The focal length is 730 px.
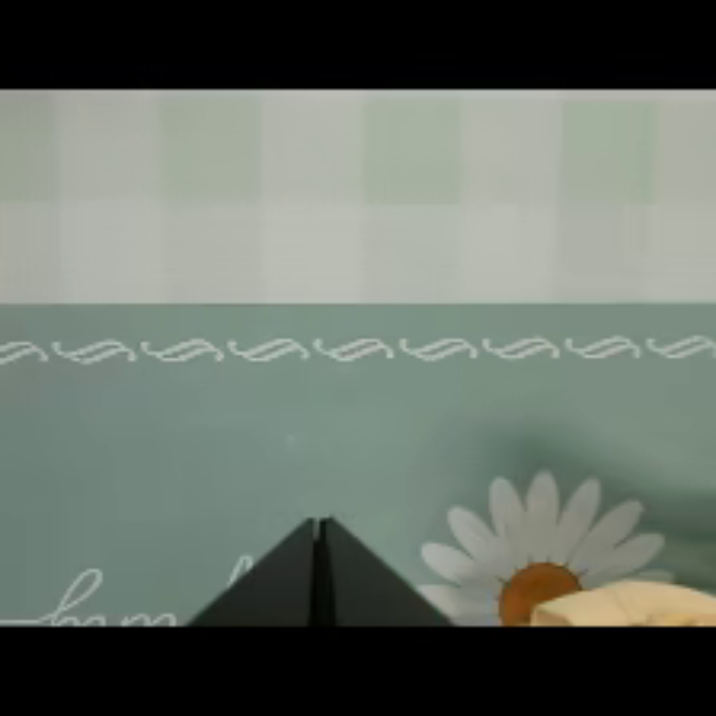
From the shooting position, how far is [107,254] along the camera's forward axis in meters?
0.299

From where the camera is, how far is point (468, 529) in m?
0.325

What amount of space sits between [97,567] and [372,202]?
19.5 cm

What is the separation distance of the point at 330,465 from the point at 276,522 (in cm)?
3.6

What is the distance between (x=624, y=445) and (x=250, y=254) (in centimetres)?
18.2

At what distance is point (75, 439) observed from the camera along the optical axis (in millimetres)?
312

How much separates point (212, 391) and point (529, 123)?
169 millimetres

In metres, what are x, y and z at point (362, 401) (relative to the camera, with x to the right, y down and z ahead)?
(0.022, 0.001, 0.313)

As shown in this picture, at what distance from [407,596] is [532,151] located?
0.719 feet

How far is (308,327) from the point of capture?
308 mm

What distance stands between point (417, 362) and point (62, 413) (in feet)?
0.498

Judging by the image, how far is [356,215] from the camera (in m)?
0.301

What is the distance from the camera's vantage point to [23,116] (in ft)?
0.950

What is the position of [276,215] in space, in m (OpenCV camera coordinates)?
(-0.014, -0.075, 0.300)

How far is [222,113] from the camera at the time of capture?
294mm

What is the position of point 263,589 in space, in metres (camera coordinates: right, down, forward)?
(-0.009, 0.038, 0.145)

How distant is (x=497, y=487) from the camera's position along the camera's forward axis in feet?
1.057

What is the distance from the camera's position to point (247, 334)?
0.307 meters
